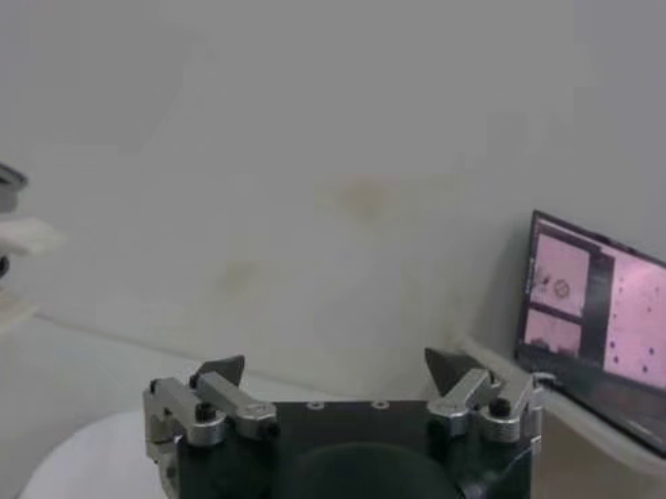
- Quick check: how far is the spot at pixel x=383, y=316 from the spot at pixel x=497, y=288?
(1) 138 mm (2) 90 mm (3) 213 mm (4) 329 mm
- 3
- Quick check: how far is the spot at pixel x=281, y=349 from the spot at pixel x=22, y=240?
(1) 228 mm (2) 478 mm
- 2
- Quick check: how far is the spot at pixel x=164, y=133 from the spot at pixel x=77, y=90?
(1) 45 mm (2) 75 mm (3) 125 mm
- 3
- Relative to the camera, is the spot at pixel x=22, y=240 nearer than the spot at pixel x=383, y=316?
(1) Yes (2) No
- 1
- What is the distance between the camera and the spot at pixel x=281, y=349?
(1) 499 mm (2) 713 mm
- 2
